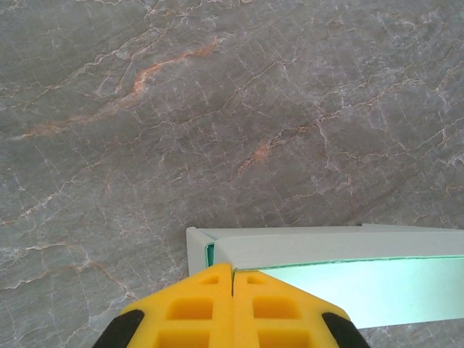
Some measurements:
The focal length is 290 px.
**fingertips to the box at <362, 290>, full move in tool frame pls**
right 6 centimetres, down 3 centimetres, forward 2 centimetres

